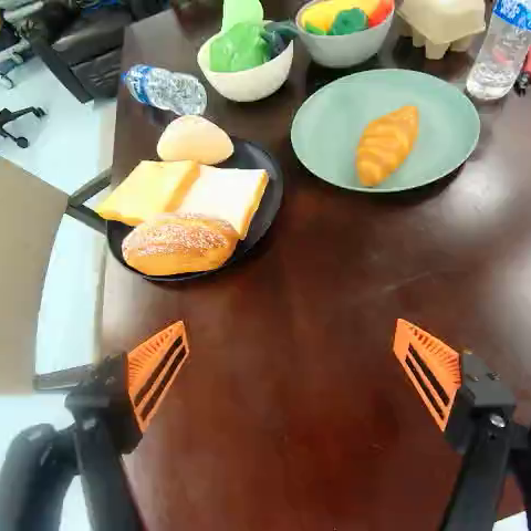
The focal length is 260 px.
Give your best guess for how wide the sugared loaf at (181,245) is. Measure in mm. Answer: 64
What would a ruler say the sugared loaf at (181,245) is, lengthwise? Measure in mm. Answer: 123
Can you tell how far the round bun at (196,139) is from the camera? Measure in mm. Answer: 374
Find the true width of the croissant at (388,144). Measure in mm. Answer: 65
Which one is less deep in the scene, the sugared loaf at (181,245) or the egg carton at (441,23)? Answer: sugared loaf
